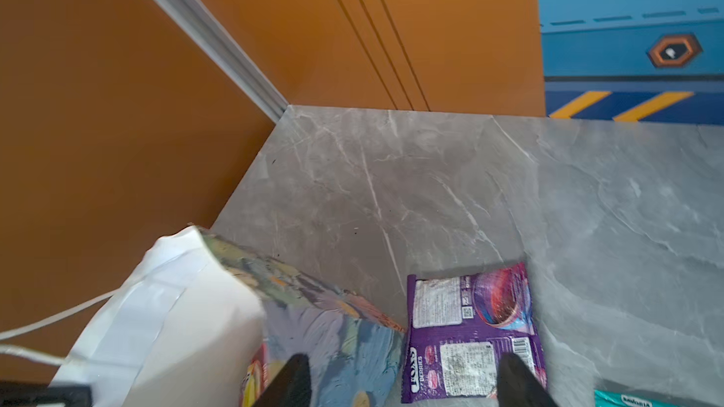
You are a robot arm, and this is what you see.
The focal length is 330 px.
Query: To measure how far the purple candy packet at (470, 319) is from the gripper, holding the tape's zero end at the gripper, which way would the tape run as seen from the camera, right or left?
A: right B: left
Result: A: right
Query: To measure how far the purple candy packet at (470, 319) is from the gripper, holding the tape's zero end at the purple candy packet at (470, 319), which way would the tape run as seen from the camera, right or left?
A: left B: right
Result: A: left
